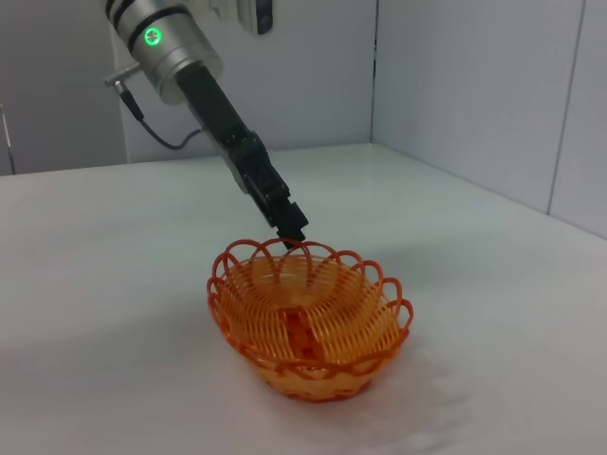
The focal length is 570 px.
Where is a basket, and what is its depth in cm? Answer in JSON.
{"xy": [306, 317], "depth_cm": 41.4}
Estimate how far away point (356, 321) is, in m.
0.398
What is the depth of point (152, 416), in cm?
32.6
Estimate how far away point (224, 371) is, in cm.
36.6
